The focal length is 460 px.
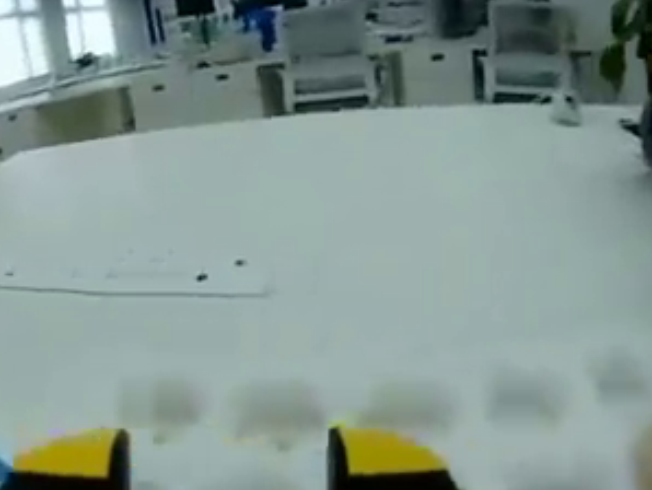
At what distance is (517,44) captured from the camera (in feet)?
7.273

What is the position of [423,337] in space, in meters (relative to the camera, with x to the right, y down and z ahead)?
(0.059, 0.055, 0.265)

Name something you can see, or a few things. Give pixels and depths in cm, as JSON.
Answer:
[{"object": "dimpled white tray", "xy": [443, 432], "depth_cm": 20.1}]

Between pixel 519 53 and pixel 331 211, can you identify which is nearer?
pixel 331 211

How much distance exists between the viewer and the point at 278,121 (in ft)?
2.700

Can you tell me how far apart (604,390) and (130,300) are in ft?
1.053

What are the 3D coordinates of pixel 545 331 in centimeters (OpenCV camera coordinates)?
(13.6, 5.3, 25.6)

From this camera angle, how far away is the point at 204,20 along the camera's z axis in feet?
16.790

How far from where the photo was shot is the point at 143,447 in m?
0.197

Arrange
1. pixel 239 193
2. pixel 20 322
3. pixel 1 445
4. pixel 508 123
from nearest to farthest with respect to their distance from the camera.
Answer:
pixel 1 445
pixel 20 322
pixel 239 193
pixel 508 123

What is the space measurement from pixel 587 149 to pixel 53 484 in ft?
2.141

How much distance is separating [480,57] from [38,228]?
2378 millimetres

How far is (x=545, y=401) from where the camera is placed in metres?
0.208

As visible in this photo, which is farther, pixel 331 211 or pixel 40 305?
pixel 331 211

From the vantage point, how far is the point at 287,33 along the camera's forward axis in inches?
87.26

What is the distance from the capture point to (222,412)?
0.725 feet

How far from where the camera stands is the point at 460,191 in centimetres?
45.3

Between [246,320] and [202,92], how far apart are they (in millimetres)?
2364
